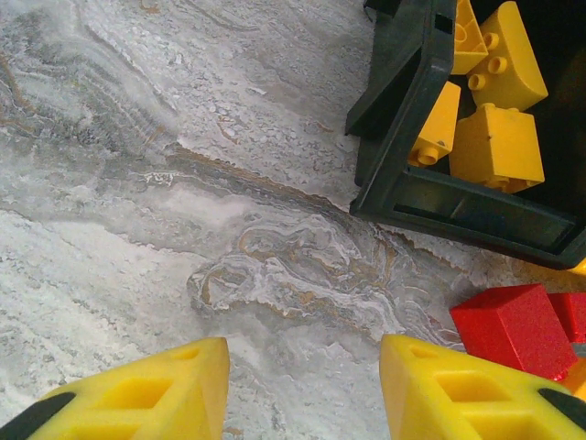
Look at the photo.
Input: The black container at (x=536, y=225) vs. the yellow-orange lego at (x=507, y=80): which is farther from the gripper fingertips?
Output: The yellow-orange lego
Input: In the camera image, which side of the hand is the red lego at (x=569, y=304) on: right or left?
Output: Right
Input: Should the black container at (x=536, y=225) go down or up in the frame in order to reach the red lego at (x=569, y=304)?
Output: Down
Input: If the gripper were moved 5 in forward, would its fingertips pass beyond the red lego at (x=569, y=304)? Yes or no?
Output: Yes
